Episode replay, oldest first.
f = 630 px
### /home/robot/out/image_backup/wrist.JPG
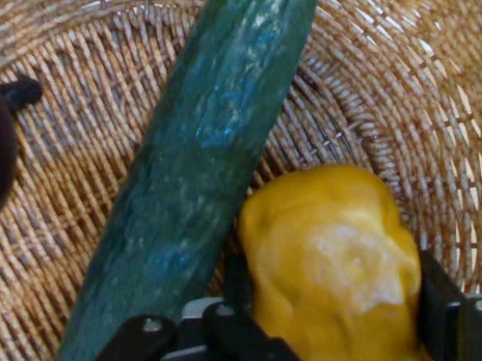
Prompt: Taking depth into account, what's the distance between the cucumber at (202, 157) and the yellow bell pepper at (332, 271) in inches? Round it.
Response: Looks like 2 in.

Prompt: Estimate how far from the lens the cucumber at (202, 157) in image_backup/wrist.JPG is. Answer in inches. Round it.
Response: 8 in, roughly.

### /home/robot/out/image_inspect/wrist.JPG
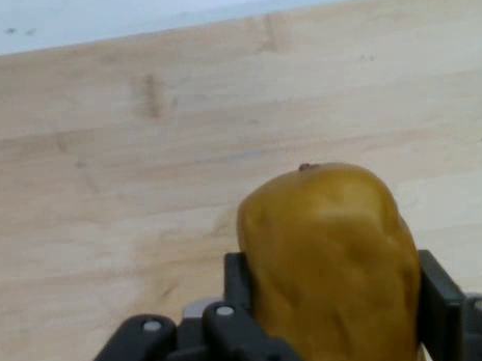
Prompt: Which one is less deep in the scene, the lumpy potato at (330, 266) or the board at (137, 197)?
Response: The lumpy potato, by the look of it.

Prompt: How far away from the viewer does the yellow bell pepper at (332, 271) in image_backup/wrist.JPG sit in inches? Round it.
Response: Looks like 7 in.

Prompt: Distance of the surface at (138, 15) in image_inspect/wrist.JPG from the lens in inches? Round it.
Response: That's 13 in.

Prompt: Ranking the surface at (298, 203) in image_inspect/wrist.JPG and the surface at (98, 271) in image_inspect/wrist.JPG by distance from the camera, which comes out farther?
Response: the surface at (98, 271) in image_inspect/wrist.JPG

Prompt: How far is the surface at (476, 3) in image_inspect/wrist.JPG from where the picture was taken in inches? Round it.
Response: Close to 12 in.

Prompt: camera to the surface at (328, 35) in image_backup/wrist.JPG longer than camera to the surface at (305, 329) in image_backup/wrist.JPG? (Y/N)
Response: Y

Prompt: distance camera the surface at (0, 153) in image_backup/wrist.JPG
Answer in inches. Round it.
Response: 8 in.

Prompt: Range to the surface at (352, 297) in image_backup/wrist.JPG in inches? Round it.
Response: I'd estimate 7 in.

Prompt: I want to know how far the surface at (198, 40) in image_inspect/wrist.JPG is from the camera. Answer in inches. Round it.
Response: Close to 13 in.

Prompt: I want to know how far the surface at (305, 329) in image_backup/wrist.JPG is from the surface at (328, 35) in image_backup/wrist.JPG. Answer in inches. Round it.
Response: 4 in

